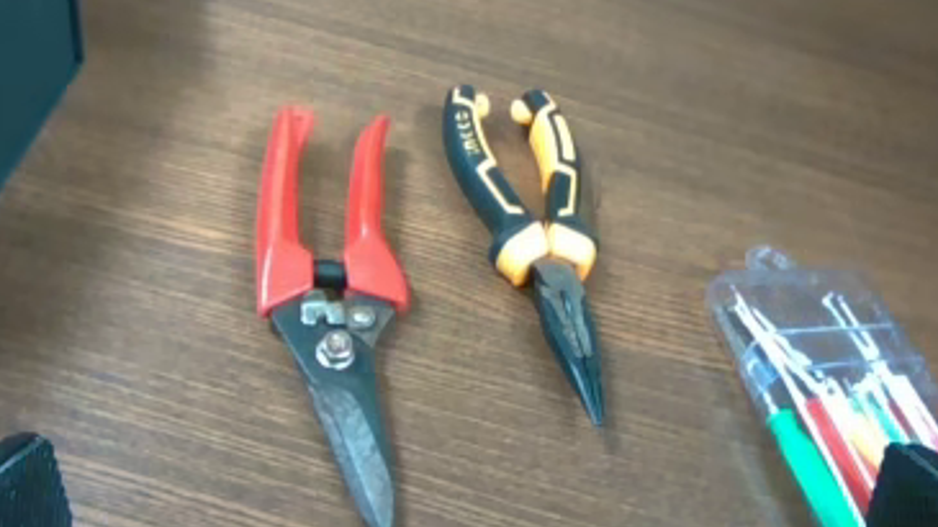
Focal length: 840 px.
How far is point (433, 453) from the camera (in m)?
0.258
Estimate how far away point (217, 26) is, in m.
0.392
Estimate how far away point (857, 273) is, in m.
0.366
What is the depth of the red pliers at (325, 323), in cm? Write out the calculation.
Actual span: about 3.9 cm
Opposite edges: (271, 323), (389, 323)
Apparent span = 389 - 271 = 118 px
Depth = focal length * actual span / apparent span = 840 * 3.9 / 118 = 27.8 cm
